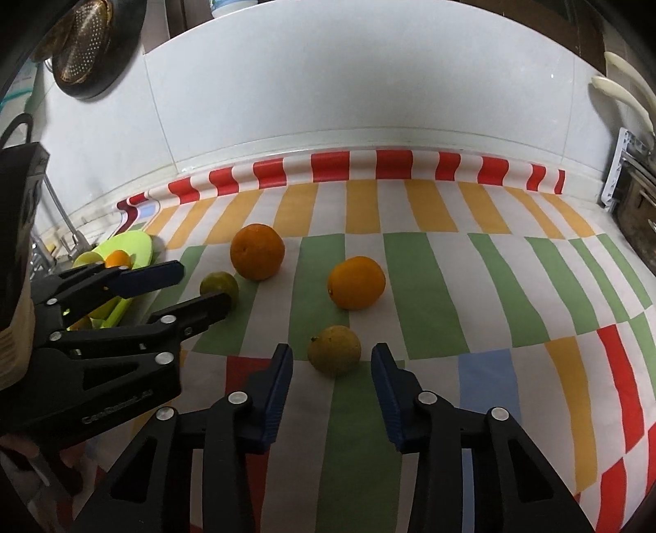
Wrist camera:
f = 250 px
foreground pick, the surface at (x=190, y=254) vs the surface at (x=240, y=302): The surface at (x=240, y=302).
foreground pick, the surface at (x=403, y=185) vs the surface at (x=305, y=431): The surface at (x=305, y=431).
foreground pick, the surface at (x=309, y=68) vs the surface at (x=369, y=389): The surface at (x=369, y=389).
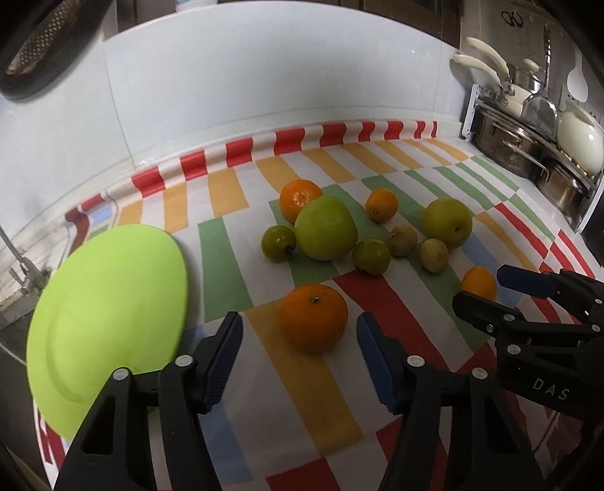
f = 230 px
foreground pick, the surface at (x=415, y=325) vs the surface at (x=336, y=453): The surface at (x=336, y=453).
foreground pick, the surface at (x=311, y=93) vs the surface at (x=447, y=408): The surface at (x=447, y=408).
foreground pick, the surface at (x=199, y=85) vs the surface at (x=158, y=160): The surface at (x=199, y=85).
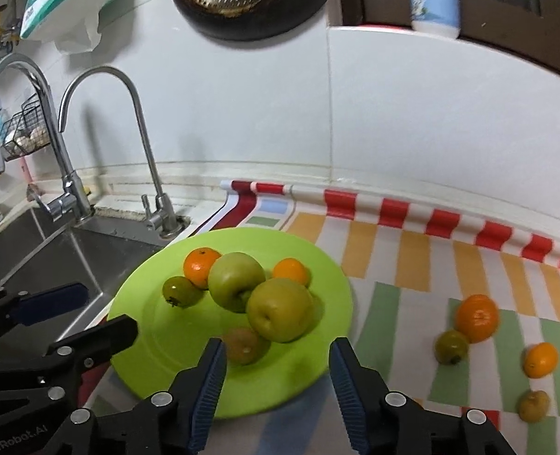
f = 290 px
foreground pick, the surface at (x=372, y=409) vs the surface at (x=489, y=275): The surface at (x=372, y=409).
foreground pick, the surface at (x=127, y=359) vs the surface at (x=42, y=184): The surface at (x=127, y=359).
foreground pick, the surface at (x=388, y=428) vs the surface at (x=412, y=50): The surface at (x=388, y=428).
